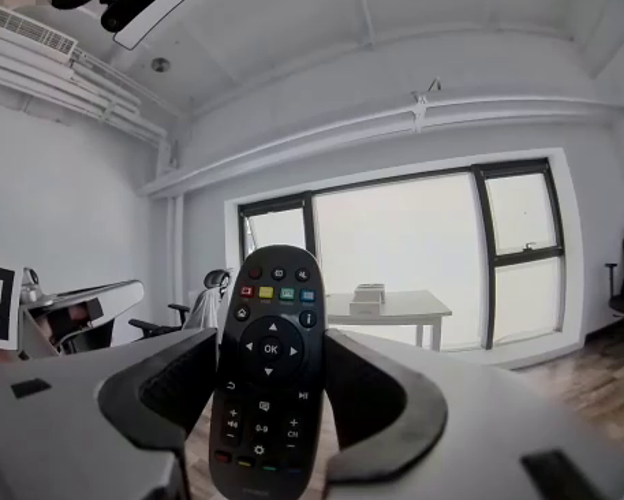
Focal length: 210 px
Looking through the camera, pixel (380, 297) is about 129.7 centimeters away.
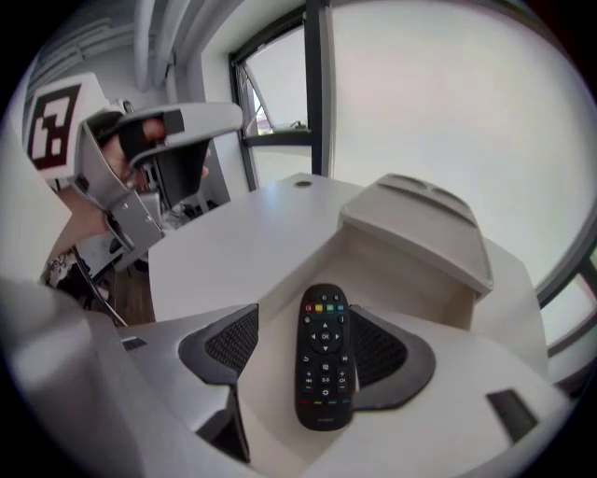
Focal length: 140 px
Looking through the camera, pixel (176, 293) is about 17.6 centimeters away.
